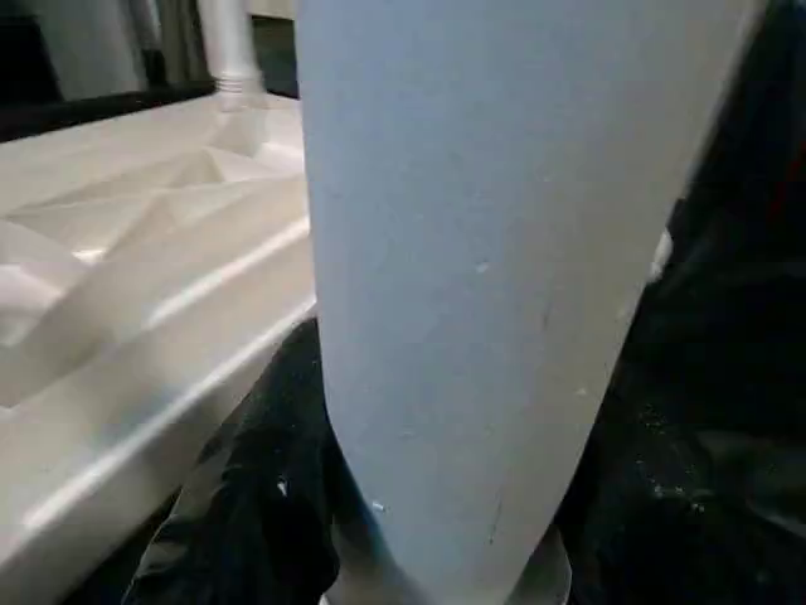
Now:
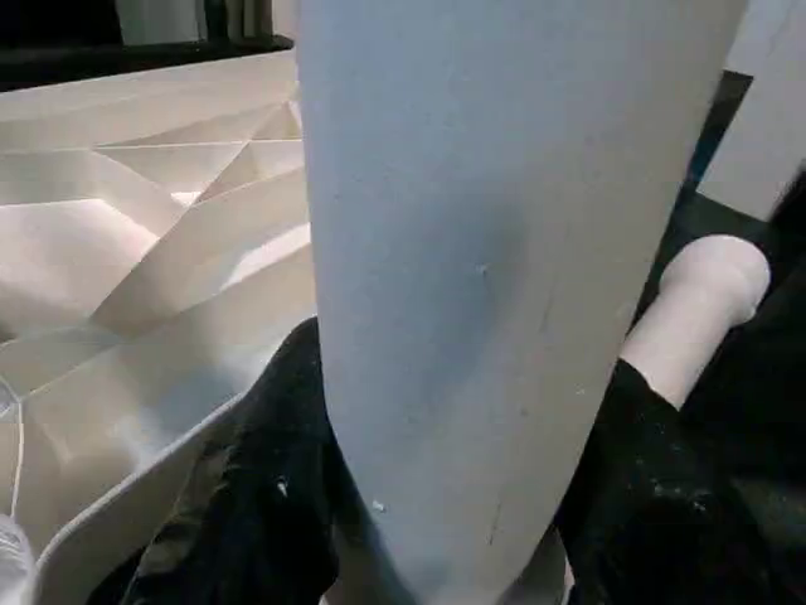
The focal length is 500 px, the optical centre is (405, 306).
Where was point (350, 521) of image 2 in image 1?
on the gripper
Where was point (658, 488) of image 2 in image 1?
on the gripper
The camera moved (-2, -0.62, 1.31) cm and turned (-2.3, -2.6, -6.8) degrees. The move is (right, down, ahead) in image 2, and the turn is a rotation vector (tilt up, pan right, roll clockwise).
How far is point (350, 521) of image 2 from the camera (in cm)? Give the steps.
In image 1: it moves with the camera, so can't triangulate
Depth by eye ≈ 7.5 cm
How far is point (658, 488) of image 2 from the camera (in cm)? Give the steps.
In image 1: it moves with the camera, so can't triangulate
Depth by eye ≈ 5.9 cm
